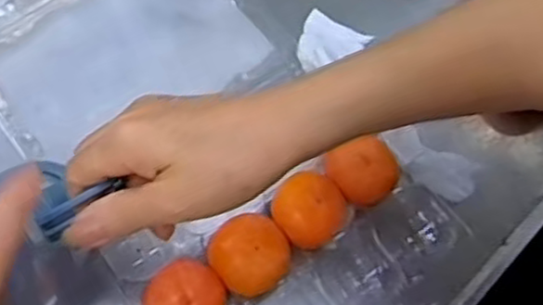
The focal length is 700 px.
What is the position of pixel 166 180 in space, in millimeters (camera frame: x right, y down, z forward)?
(-46, 12, 304)

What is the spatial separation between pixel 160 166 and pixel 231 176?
0.032 m

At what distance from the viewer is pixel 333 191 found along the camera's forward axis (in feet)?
1.621

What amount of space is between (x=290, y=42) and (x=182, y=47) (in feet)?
0.276

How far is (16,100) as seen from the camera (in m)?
0.502

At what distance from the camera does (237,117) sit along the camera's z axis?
29.8 cm

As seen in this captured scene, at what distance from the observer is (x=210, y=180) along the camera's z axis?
0.984ft

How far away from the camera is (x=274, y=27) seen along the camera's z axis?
551 mm

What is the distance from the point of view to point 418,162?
52.9cm

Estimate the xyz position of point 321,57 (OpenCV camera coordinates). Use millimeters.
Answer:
(38, -75, 557)

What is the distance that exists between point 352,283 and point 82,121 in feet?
0.742

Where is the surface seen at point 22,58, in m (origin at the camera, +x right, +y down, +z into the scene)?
(-0.192, -0.073, 0.520)

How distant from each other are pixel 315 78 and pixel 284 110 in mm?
19

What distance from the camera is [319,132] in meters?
0.309

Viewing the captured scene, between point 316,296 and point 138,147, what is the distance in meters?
0.232

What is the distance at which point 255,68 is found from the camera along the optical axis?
537 millimetres

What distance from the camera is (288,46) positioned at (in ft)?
1.788

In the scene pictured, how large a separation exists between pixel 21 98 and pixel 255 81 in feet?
0.582
